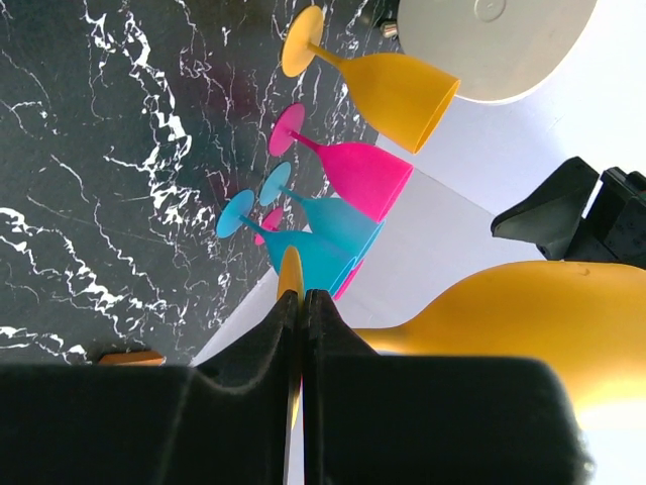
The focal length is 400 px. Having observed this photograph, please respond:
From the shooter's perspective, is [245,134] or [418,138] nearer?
[418,138]

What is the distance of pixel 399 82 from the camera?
0.365m

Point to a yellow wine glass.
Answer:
(525,303)

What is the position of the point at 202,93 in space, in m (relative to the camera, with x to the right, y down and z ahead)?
(-0.101, -0.127, 0.329)

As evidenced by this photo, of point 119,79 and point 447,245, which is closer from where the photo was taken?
point 119,79

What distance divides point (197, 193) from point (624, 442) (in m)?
0.957

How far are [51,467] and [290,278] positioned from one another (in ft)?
0.386

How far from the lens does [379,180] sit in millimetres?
452

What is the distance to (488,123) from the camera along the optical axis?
0.846 m

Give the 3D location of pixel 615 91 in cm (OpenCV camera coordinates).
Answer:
(49.9, -26.5, 67.3)

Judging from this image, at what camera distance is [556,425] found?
1.23 inches

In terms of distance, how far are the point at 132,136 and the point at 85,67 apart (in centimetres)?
6.7

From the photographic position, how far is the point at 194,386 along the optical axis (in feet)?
0.106

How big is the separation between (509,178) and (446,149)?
0.159m

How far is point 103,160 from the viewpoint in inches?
10.94

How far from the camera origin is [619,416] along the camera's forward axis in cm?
15.2

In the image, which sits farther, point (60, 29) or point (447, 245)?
point (447, 245)

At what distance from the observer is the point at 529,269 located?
0.579 feet
